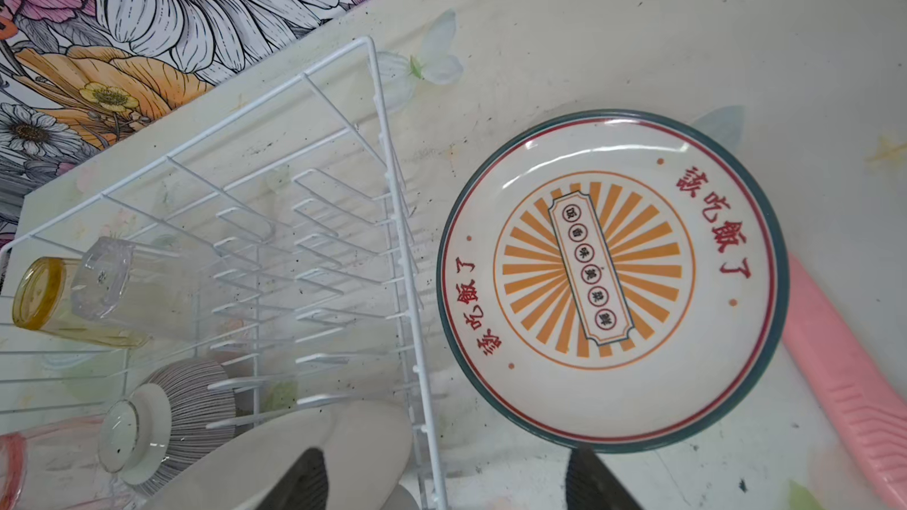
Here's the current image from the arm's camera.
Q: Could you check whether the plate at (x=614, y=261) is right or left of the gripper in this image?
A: right
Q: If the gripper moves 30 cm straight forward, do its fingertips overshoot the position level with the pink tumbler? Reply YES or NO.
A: YES
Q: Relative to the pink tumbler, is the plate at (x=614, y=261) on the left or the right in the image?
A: right
